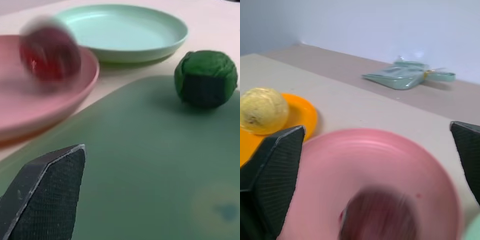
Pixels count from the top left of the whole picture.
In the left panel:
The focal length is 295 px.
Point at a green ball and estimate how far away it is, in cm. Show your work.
Position in the image: (206, 78)
Edges: (174, 80), (237, 80)
Size in the image = 237 − 174 = 63 px
Real size ≈ 5.7 cm
Depth = focal length × real size ÷ size in the image = 295 × 5.7 ÷ 63 = 26.7 cm
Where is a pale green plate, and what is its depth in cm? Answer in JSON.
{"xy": [122, 30], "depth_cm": 44.8}
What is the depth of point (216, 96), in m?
0.266
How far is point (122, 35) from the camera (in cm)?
43.0
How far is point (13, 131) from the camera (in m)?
0.215
